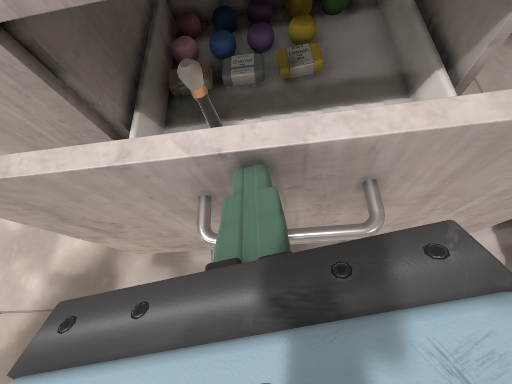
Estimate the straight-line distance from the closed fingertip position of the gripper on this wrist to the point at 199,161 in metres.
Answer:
0.03

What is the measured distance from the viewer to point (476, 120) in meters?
0.12

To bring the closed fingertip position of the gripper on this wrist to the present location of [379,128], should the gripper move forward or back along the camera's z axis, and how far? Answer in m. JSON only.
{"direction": "back", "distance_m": 0.027}

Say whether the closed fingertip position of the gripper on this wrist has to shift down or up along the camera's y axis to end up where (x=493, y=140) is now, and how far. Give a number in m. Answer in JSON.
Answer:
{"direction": "up", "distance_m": 0.020}

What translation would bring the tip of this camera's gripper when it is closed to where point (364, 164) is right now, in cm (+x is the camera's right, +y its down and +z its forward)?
(6.7, -1.0, -0.1)

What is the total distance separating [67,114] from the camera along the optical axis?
32.6cm

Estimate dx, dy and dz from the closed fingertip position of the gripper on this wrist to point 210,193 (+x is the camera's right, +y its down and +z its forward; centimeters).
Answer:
(-3.2, 0.8, 3.2)

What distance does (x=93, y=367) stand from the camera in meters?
0.05

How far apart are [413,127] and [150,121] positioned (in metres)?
0.40

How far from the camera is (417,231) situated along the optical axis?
0.06 meters

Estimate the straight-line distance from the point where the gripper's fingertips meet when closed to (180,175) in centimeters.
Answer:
4.6

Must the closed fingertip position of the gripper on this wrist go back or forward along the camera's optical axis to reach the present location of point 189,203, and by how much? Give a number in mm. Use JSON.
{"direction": "forward", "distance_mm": 50}

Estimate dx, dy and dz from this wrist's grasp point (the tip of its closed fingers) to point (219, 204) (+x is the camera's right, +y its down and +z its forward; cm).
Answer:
(-2.8, 1.7, 5.4)

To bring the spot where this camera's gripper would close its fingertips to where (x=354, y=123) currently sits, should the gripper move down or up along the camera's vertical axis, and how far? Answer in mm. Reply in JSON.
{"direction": "up", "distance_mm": 28}

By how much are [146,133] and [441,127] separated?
39.2cm

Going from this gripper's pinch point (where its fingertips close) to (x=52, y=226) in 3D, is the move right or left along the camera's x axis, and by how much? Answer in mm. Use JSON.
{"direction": "left", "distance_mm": 199}

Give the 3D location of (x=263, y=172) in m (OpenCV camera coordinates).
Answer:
(0.004, -0.011, 0.136)

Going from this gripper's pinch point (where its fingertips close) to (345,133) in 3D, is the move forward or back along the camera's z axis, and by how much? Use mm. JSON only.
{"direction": "back", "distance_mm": 25}

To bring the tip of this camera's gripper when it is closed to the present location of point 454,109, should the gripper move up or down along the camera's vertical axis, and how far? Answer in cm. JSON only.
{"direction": "up", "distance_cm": 3.3}

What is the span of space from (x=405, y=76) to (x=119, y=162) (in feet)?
1.51
